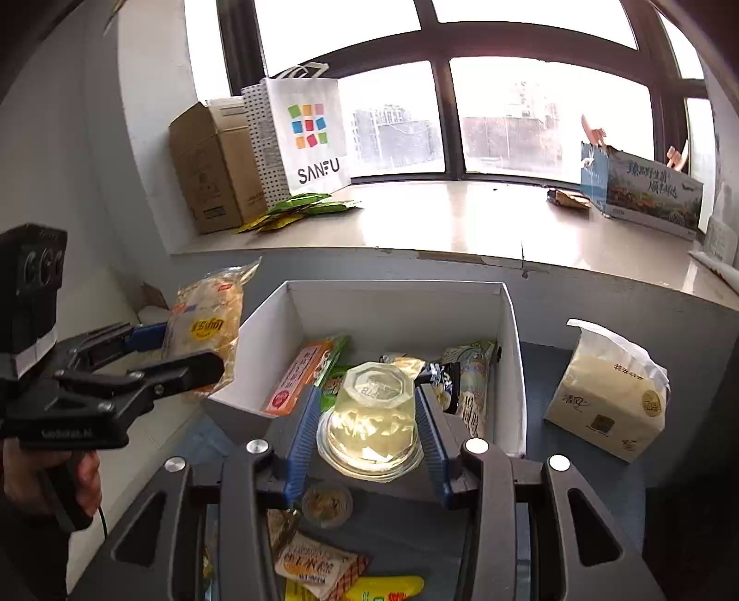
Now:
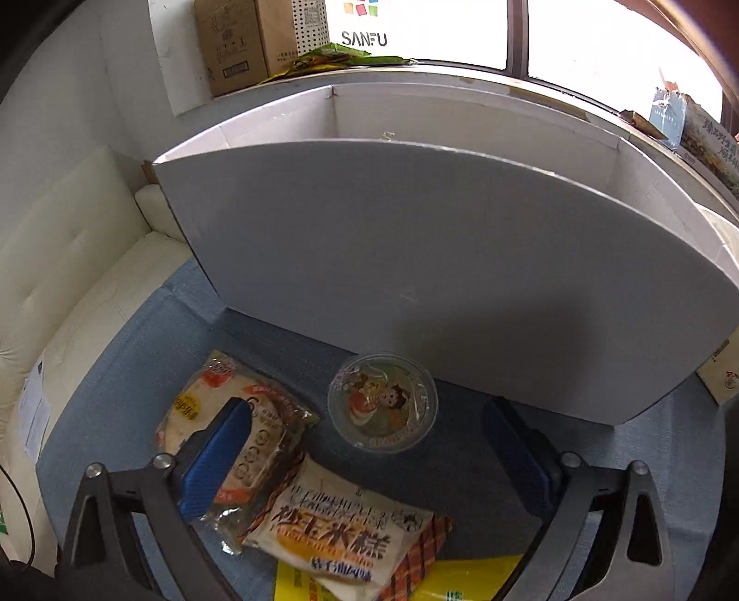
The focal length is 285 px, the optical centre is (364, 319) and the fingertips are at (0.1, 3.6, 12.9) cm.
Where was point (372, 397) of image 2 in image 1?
[321, 503]
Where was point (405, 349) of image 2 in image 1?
[338, 479]
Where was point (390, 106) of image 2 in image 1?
[330, 299]
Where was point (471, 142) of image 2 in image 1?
[390, 320]
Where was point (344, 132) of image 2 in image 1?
[304, 318]
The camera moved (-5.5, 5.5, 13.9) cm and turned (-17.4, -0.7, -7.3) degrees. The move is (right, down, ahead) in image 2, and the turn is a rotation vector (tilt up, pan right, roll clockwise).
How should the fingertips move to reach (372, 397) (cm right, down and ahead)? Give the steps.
Same point in image 1: (321, 503)
Lens distortion: too large to triangulate
Estimated depth ~ 11.7 cm
Right of the camera = (x - centre x) * depth / focal length = (372 - 364) * 11.7 / 285 = 0.3 cm
Down from the camera = (y - centre y) * depth / focal length = (397 - 319) * 11.7 / 285 = 3.2 cm
Offset = (right, down, depth) - fingertips = (0.3, 3.2, 11.7) - (0.1, 3.6, 12.9) = (0.2, -0.4, -1.2) cm
Would the fingertips close on that exact spot? yes
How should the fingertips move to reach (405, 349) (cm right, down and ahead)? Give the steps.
Same point in image 1: (338, 479)
Lens distortion: too large to triangulate
Estimated depth ~ 13.7 cm
Right of the camera = (x - centre x) * depth / focal length = (405 - 364) * 13.7 / 285 = 2.0 cm
Down from the camera = (y - centre y) * depth / focal length = (349 - 319) * 13.7 / 285 = 1.4 cm
Offset = (right, down, depth) - fingertips = (2.0, 1.4, 13.7) - (0.1, 3.6, 12.9) = (1.9, -2.2, 0.8) cm
Would the fingertips close on that exact spot? no
